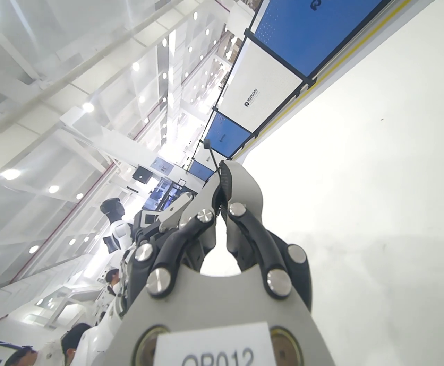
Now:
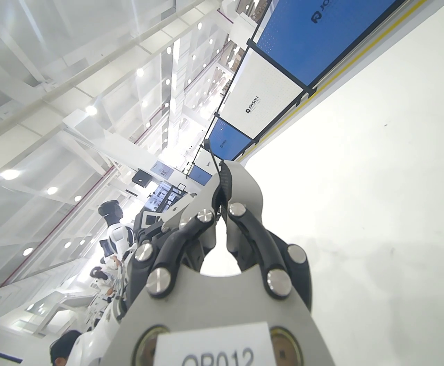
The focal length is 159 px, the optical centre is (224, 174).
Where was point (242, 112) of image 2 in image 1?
[240, 105]
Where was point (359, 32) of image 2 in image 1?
[360, 19]
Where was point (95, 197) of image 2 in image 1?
[97, 194]
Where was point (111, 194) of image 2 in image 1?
[112, 191]
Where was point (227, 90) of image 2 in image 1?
[225, 83]
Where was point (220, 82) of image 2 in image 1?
[218, 74]
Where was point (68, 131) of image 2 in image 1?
[66, 129]
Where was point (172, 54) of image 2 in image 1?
[168, 46]
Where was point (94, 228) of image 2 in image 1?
[97, 225]
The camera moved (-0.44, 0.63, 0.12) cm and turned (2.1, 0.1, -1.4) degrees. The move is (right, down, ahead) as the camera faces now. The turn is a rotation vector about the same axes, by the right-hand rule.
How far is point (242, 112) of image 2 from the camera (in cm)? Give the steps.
Match in image 1: (240, 105)
Lens distortion: small
Without the rotation = (240, 105) rotated by (-2.1, -0.1, 1.4) degrees = (241, 112)
Disparity in x = 241 - 242 = -1 px, too small to triangulate
Depth by eye ≈ 283.6 cm
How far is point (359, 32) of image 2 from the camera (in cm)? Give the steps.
Match in image 1: (360, 19)
Lens distortion: small
Without the rotation = (360, 19) rotated by (-2.1, -0.1, 1.4) degrees = (359, 33)
Disparity in y = 33 - 32 = 1 px, too small to triangulate
Depth by eye ≈ 151.6 cm
